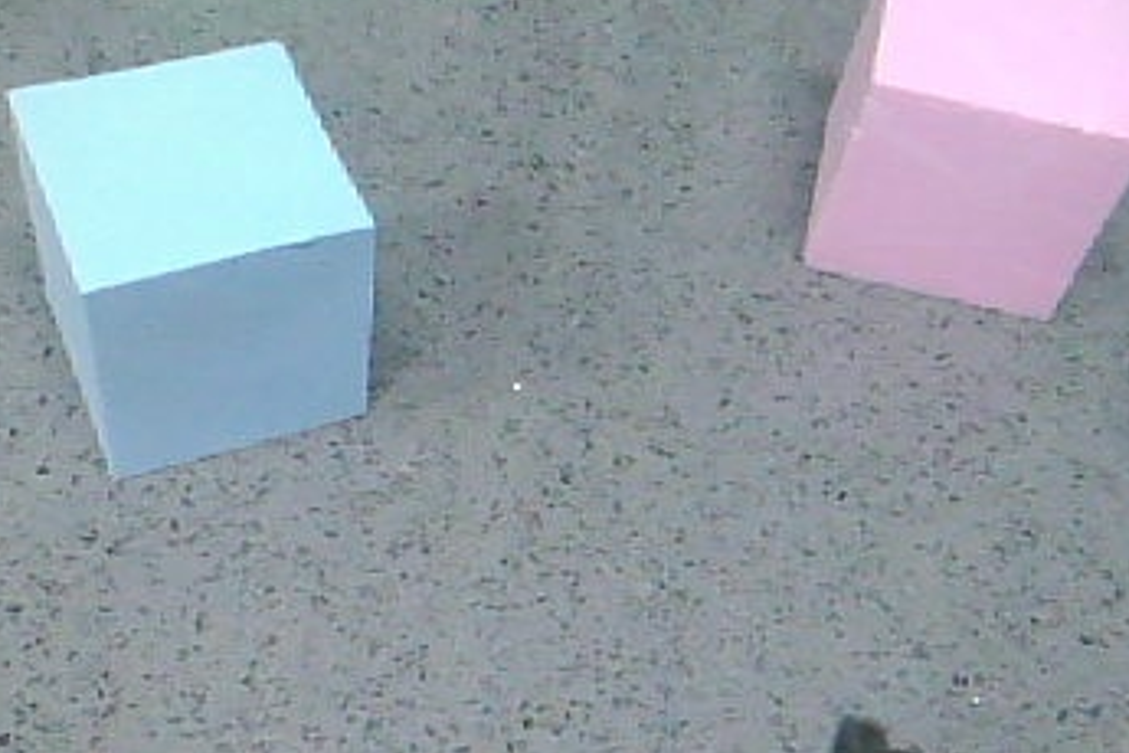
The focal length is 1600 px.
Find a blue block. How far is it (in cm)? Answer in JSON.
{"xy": [197, 247], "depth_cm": 31.2}
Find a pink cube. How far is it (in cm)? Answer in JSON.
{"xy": [983, 119], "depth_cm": 36.0}
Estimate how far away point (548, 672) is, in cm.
33.1
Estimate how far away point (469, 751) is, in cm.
31.9
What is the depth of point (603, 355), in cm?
38.4
